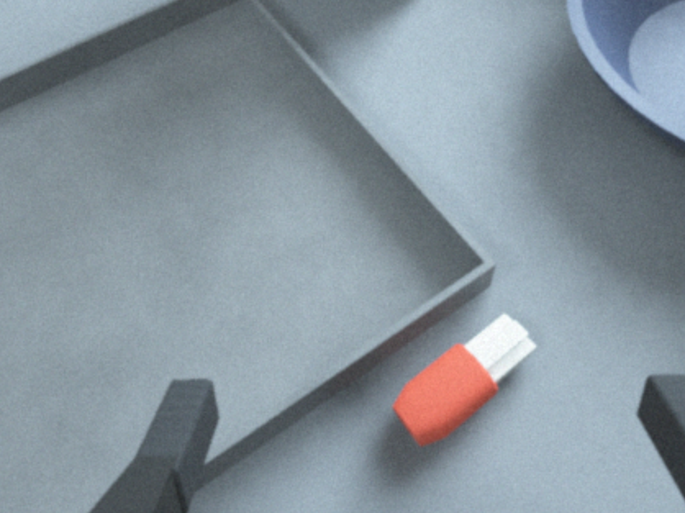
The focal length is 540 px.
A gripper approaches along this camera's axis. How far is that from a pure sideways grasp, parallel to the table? 62 deg.
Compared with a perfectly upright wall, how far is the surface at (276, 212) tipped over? 90 deg.
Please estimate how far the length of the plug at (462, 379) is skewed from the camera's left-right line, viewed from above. 35 deg.
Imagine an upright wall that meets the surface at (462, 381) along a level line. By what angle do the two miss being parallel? 89 deg.
